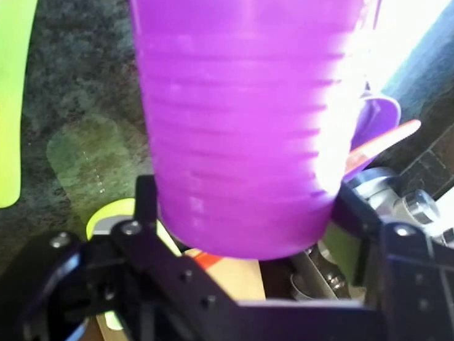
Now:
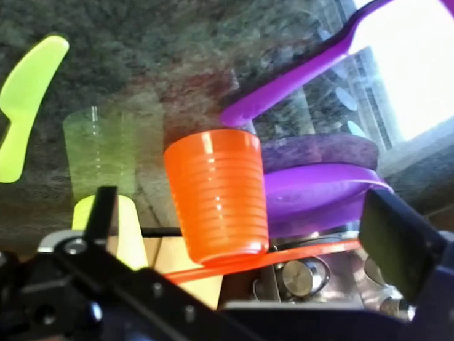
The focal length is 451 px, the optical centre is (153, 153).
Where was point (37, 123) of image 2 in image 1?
[26, 105]
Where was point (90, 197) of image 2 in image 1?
[100, 211]
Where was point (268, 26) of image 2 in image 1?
out of view
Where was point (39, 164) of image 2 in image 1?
[36, 172]
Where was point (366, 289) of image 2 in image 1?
hidden
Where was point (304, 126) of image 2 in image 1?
hidden
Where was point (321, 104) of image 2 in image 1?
hidden
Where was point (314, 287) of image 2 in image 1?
hidden
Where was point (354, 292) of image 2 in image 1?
hidden
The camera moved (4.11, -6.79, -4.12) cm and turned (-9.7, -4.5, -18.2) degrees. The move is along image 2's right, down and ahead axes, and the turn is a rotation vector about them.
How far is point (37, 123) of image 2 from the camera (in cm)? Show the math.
Match in image 1: (26, 105)
Lens distortion: small
Corrected for the turn = (26, 105) rotated by (9.7, 4.5, 18.2) degrees = (93, -5)
Parallax in y = -5 - 123 = -128 px
Pixels from centre = -5 - 153 = -158 px
Depth = (focal length * move down - pixels from centre * move ahead) / parallax = (451 * (-6.79) - (-158) * (-4.12)) / (-128) = (-3062.29 - 650.96) / (-128) = -3713.25 / (-128) = 29.0 cm
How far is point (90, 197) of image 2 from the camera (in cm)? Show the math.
Match in image 1: (100, 211)
Lens distortion: small
Corrected for the turn = (100, 211) rotated by (9.7, 4.5, 18.2) degrees = (132, 122)
Parallax in y = 122 - 197 = -75 px
Pixels from centre = 122 - 153 = -31 px
Depth = (focal length * move down - pixels from centre * move ahead) / parallax = (451 * (-6.79) - (-31) * (-4.12)) / (-75) = (-3062.29 - 127.72) / (-75) = -3190.01 / (-75) = 42.5 cm
